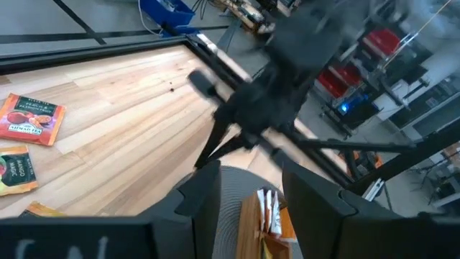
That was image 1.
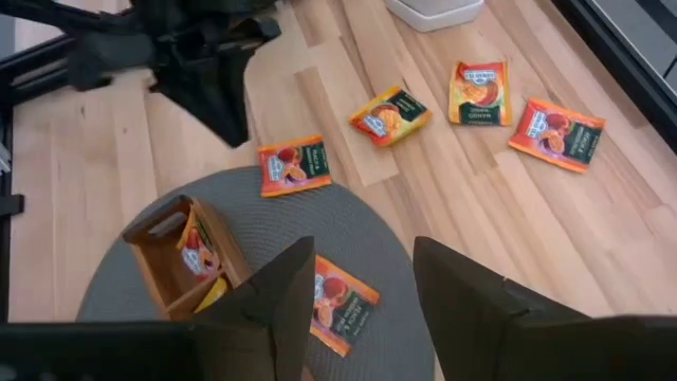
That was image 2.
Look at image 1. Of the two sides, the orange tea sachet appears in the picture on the left.
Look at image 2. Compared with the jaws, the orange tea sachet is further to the right in the image.
